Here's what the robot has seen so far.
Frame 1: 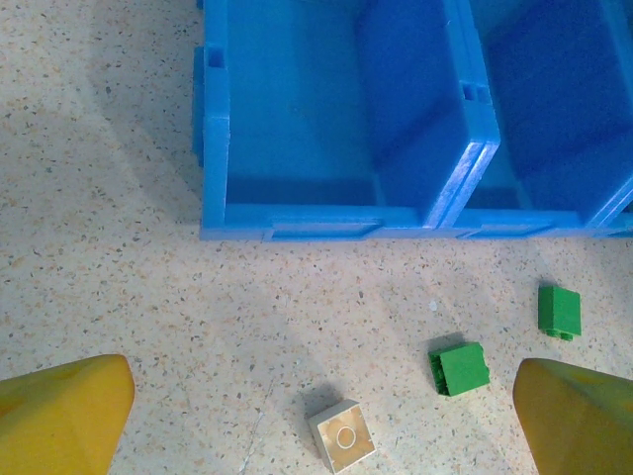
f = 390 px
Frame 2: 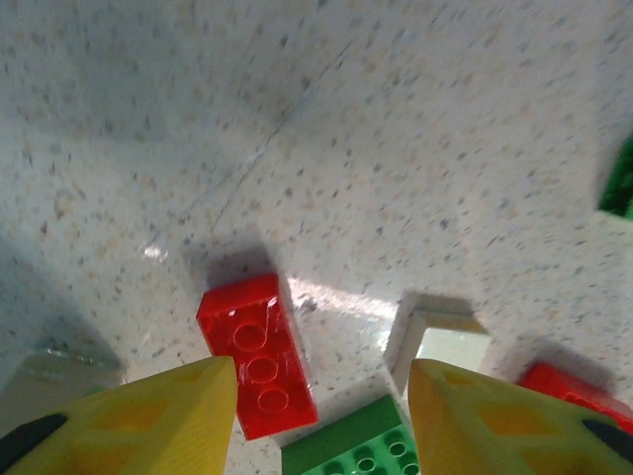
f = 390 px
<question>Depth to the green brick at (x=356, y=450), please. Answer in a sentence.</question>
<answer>The green brick at (x=356, y=450) sits about 7.0 inches away.</answer>
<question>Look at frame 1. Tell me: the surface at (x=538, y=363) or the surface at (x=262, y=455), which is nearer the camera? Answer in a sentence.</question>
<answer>Pretty sure it's the surface at (x=538, y=363).</answer>
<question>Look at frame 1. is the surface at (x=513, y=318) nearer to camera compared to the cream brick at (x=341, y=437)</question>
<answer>No.</answer>
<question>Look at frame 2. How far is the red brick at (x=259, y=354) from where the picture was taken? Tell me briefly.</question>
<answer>Close to 5.9 inches.</answer>
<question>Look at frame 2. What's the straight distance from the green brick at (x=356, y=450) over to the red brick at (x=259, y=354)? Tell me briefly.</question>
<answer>2.9 inches</answer>
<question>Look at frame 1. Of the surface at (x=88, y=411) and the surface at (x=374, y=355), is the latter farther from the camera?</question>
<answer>Yes.</answer>
